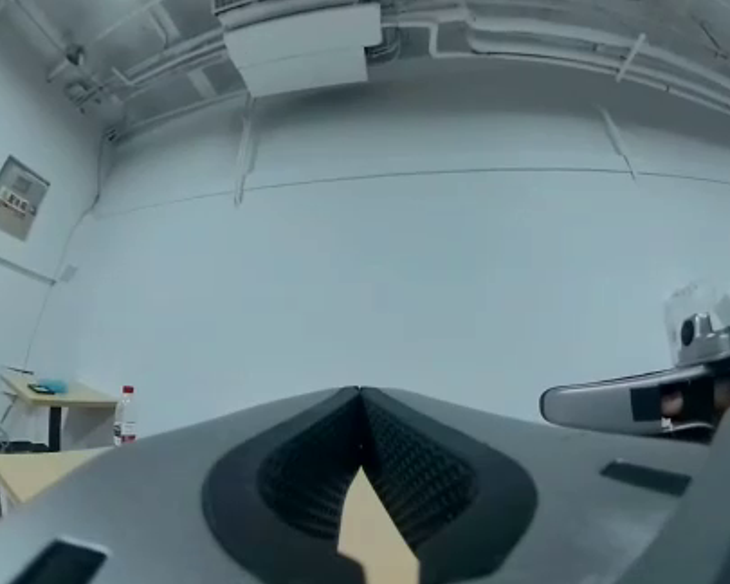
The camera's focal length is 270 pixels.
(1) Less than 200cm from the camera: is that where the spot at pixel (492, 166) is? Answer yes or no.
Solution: yes
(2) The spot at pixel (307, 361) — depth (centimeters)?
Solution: 130.9
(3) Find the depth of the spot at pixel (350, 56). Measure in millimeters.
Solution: 1377
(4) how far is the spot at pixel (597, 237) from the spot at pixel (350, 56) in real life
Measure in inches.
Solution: 74.6
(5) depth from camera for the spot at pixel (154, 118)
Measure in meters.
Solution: 1.900
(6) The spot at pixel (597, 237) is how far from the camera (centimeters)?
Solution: 127.3
